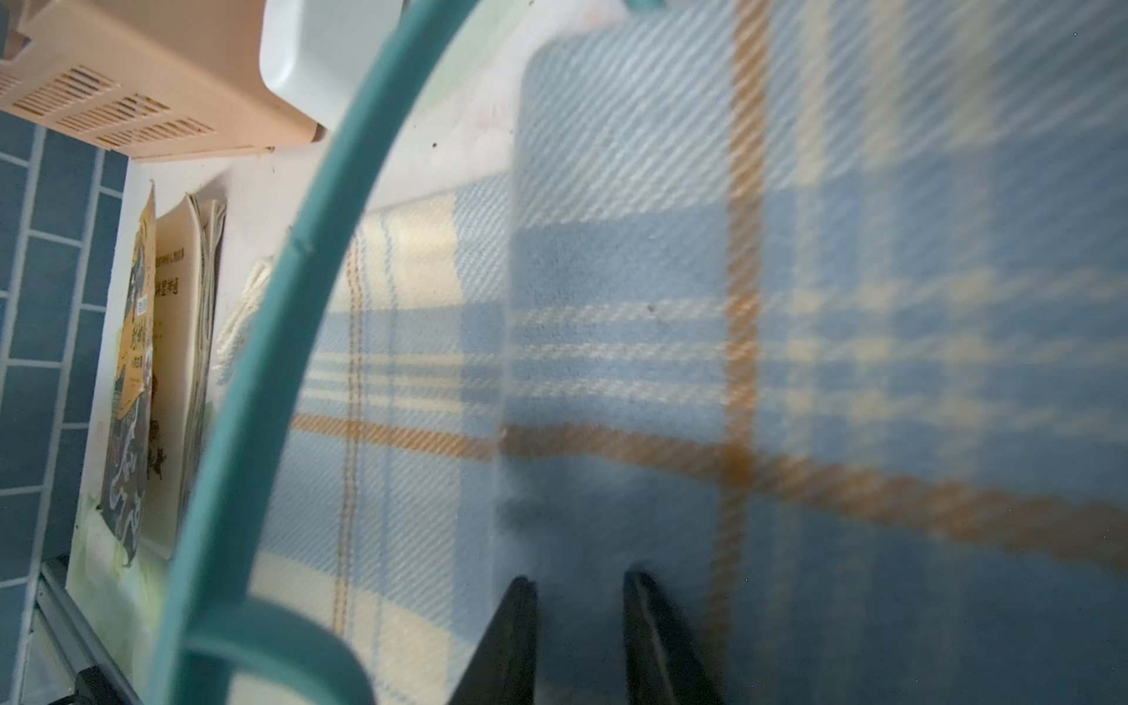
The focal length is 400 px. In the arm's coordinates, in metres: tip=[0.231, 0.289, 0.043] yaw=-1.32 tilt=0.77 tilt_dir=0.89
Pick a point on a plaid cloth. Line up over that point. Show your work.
Plaid cloth: at (761, 365)
Where the gripper would land: (577, 588)
Gap right in the image: about 0.043 m
Gap up in the image: about 0.048 m
Image right, in the arm's axes = (cos(yaw), sin(yaw)) = (cos(-1.32), sin(-1.32)) = (0.248, -0.969)
Image up, in the arm's axes = (-sin(yaw), cos(yaw)) = (0.969, 0.248)
Move = gap right * image right + gap up * image up = 0.043 * (0.248, -0.969) + 0.048 * (0.969, 0.248) = (0.057, -0.030) m
New position = tip + move = (0.231, 0.289) + (0.057, -0.030) = (0.288, 0.259) m
Length of the move = sqrt(0.057^2 + (-0.030)^2) = 0.064 m
Lined up to begin with (within 0.02 m)? 0.064 >= 0.02, so no
